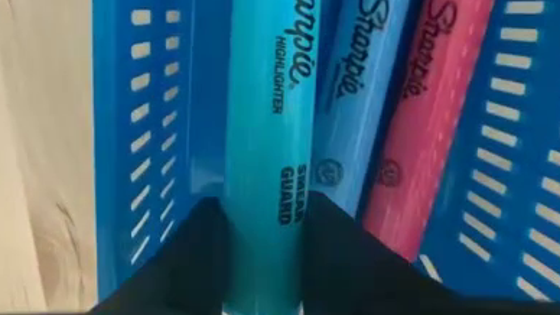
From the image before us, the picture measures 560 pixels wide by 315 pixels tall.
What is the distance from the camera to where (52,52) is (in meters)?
0.136

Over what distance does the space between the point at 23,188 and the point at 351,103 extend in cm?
11.0

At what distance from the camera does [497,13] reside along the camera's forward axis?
0.462 feet

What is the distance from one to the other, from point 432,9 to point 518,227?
0.062 m

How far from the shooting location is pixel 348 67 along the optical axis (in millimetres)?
129

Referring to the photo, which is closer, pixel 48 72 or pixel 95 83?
pixel 95 83

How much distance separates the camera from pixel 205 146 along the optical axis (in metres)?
0.146

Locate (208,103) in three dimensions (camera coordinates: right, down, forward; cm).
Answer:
(-2.2, -1.7, 14.2)

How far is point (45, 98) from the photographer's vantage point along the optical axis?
14.0cm

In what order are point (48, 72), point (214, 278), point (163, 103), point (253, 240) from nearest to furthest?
point (214, 278)
point (253, 240)
point (163, 103)
point (48, 72)

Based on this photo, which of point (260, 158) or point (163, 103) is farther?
point (163, 103)

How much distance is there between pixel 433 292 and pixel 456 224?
94 millimetres

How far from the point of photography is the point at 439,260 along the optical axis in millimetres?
155

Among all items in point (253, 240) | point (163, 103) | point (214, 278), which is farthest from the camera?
point (163, 103)

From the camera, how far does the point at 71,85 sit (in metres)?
0.139

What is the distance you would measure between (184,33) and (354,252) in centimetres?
8.1

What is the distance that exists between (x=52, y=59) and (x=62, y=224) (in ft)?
0.186

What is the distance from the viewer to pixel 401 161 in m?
0.140

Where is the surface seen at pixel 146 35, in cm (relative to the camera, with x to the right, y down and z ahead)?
(-3.0, -2.7, 10.0)

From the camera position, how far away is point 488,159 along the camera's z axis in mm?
146

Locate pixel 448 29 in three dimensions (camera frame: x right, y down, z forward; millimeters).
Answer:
(43, -34, 129)

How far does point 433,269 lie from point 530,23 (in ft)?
0.247

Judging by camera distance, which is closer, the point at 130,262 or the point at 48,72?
the point at 130,262
